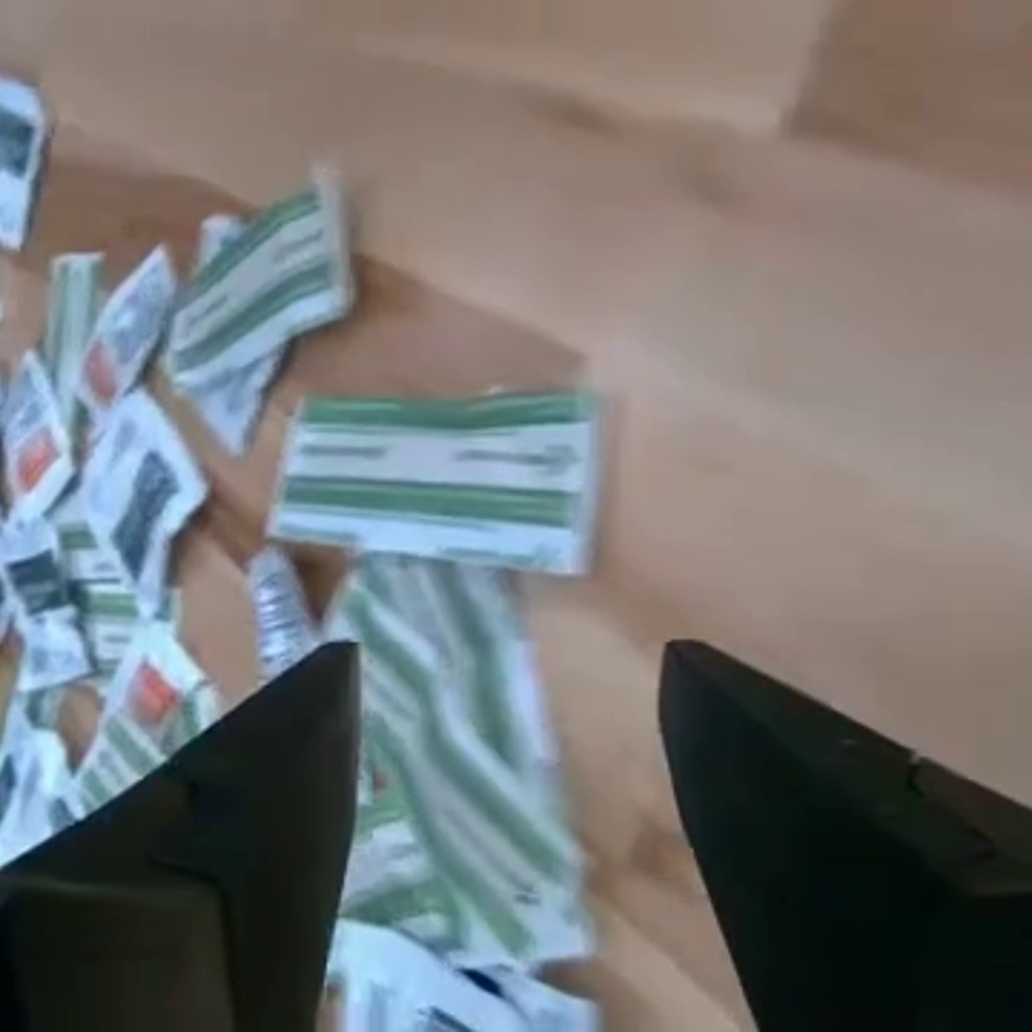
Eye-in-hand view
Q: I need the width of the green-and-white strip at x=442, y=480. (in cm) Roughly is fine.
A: 3 cm.
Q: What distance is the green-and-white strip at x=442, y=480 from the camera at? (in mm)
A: 197 mm.
